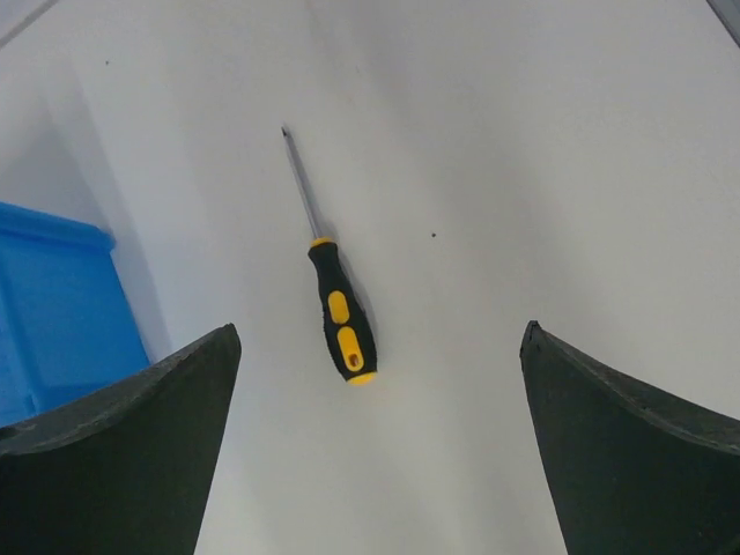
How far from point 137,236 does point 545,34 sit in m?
0.355

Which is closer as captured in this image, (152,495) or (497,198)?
(152,495)

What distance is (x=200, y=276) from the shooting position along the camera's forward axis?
402 mm

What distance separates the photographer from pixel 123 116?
1.489ft

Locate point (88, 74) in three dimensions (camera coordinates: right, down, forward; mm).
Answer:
(-267, -193, 477)

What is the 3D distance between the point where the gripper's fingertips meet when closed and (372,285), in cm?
20.0

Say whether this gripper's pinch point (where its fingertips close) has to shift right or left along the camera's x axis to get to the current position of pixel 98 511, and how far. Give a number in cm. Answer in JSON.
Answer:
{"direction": "left", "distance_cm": 4.4}

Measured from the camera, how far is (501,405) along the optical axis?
1.019 feet

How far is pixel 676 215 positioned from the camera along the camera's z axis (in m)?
0.286

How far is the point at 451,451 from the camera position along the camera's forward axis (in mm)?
319

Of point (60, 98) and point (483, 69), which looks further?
point (60, 98)

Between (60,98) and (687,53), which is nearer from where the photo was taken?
(687,53)

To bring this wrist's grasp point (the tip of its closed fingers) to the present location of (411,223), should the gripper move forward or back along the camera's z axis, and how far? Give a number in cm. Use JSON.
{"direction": "forward", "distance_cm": 19.4}

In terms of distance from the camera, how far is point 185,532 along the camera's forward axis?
110 mm

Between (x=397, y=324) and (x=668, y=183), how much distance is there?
18.9 centimetres

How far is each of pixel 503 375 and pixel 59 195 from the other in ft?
1.409

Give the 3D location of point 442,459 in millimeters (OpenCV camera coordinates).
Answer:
(47, 118, 320)

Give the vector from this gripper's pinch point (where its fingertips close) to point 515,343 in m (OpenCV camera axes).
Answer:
(0.089, 0.025, 0.162)

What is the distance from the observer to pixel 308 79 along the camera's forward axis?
0.385 metres

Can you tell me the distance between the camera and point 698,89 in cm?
28.8

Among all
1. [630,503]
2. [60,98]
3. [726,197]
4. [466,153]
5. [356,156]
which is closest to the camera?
[630,503]

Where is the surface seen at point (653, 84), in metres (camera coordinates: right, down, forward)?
(0.174, -0.118, 0.297)

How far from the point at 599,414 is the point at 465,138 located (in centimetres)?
27.1

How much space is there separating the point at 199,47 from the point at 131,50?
0.079 meters

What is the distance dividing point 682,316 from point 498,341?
0.106 meters

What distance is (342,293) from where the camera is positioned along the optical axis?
33.6 centimetres

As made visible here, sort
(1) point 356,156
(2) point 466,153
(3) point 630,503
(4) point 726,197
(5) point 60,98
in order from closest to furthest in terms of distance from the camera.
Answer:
(3) point 630,503
(4) point 726,197
(2) point 466,153
(1) point 356,156
(5) point 60,98
